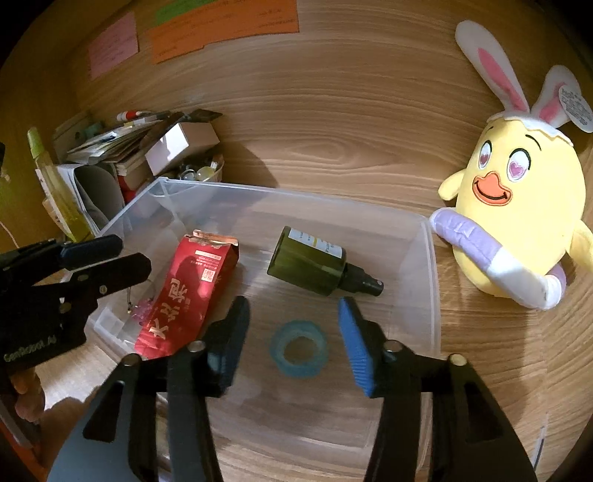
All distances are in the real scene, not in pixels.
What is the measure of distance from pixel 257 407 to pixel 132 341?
0.13 meters

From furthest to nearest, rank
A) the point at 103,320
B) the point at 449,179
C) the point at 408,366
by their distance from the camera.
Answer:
the point at 449,179 → the point at 103,320 → the point at 408,366

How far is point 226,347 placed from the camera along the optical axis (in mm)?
75

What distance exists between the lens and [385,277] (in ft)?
0.64

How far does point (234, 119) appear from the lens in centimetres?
25.5

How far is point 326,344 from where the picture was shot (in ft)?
0.52

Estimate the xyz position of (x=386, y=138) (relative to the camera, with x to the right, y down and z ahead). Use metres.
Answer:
(0.108, -0.125, 0.228)

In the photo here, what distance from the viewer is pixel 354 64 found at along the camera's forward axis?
177 millimetres

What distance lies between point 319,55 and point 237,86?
10.6 cm

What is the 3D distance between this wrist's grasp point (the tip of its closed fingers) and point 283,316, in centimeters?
5.5

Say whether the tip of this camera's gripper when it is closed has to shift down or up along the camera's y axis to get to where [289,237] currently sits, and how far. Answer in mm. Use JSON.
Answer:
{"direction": "up", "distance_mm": 43}

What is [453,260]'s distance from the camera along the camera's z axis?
20.8cm

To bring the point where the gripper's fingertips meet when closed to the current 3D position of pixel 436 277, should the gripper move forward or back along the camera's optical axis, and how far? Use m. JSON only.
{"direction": "back", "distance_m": 0.018}

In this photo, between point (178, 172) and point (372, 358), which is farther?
point (178, 172)

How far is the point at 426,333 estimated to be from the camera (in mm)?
95

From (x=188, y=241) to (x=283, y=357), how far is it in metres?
0.13

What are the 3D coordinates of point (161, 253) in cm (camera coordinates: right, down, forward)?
(-14.2, 0.8, 22.1)

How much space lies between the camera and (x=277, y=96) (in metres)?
0.23

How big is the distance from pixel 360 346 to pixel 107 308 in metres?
0.22

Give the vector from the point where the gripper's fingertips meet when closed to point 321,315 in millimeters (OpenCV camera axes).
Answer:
(23, 19, 49)

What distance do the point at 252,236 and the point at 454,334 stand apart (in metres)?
0.21

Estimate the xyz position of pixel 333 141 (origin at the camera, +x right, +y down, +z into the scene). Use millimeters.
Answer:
(49, -124, 249)

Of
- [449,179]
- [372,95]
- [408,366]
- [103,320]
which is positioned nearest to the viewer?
[408,366]

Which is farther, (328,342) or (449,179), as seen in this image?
(449,179)

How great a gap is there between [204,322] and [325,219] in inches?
5.04

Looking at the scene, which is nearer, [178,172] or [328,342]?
[328,342]

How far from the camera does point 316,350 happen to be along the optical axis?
0.16 meters
